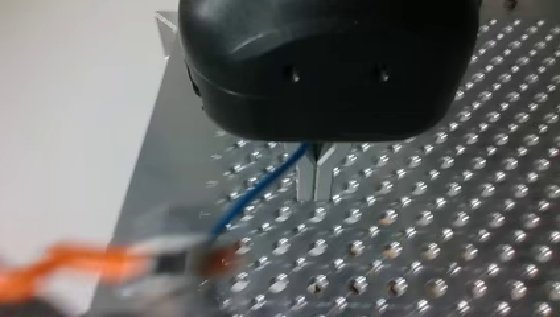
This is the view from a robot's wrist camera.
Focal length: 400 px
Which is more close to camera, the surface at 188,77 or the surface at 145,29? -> Closer: the surface at 188,77
